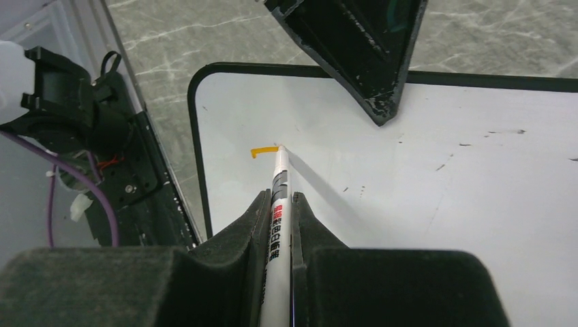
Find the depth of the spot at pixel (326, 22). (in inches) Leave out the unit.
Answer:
5.1
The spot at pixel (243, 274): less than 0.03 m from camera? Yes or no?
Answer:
no
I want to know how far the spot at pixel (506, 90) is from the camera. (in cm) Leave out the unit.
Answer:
15.5
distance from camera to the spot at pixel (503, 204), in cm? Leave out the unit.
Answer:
17.8
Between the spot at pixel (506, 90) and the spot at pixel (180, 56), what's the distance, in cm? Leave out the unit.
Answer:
40.5
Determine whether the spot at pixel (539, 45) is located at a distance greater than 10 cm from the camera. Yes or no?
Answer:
yes
